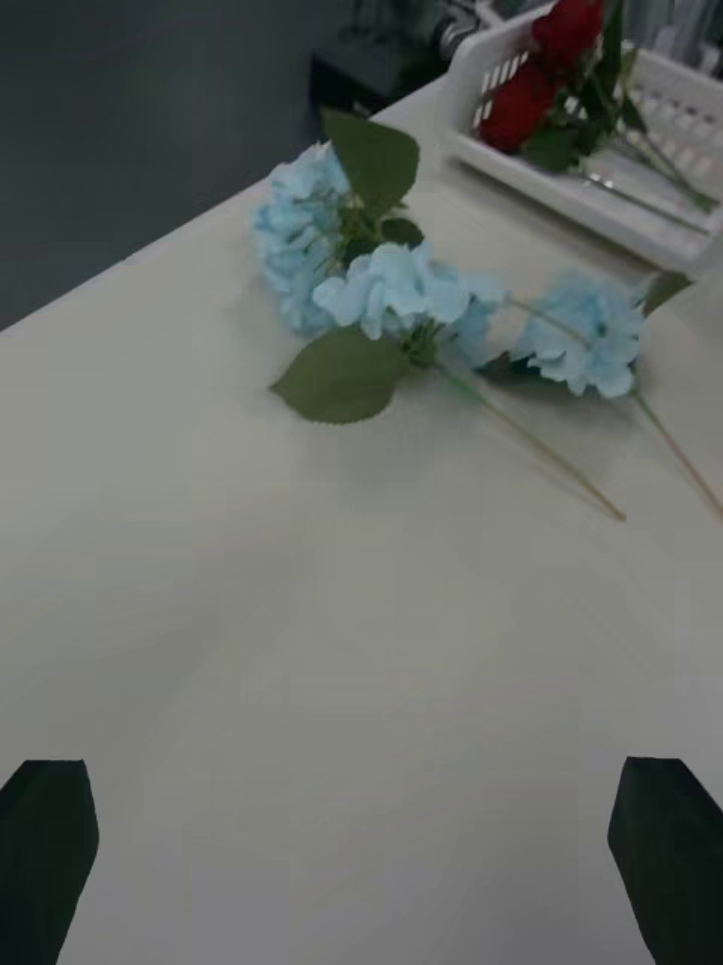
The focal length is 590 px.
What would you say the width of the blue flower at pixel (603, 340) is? 9.3 cm
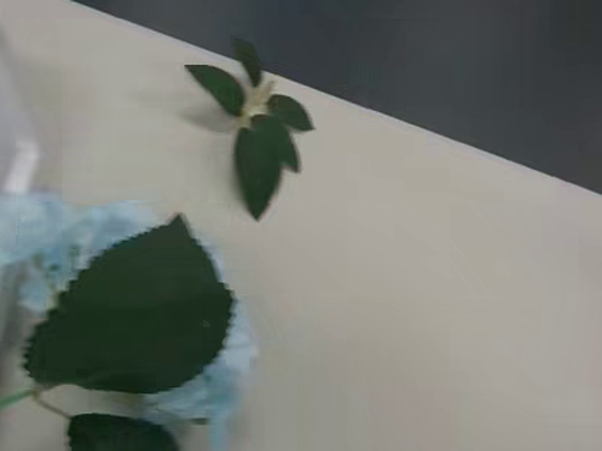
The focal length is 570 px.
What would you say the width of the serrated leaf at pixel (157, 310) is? 8.9 cm
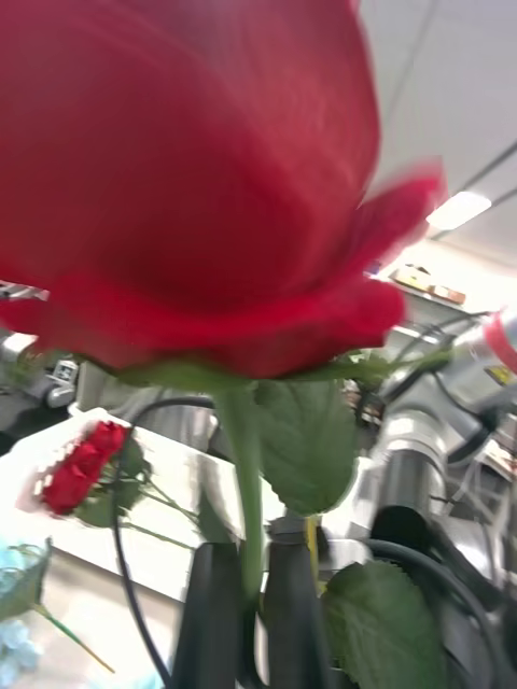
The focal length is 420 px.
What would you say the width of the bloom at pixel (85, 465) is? 5.9 cm
